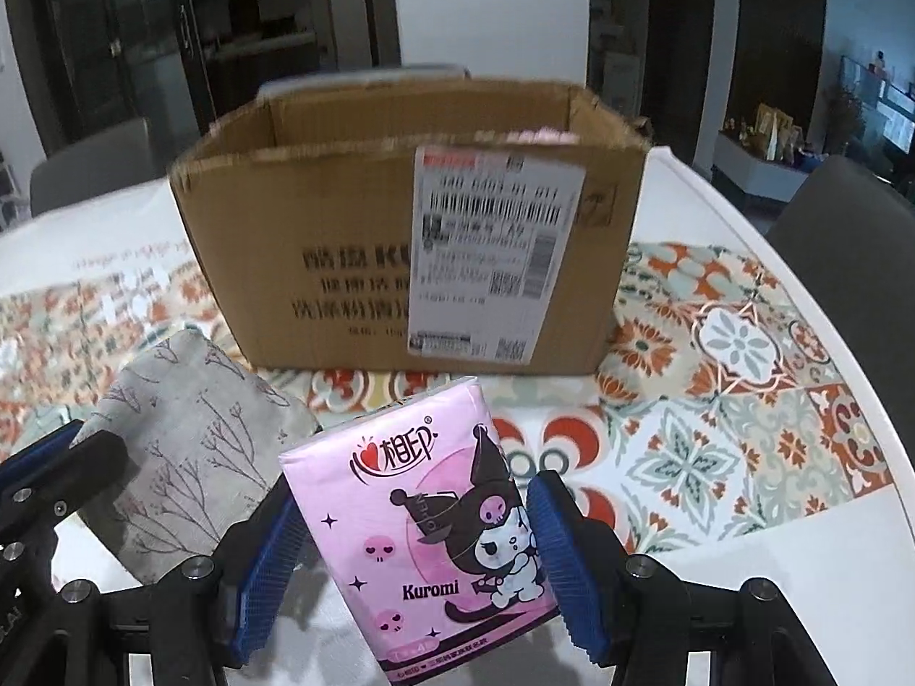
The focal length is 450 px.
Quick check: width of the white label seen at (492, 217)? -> 3 inches
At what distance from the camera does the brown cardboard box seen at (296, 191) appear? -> 7 inches
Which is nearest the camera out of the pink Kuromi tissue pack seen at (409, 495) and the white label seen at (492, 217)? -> the pink Kuromi tissue pack
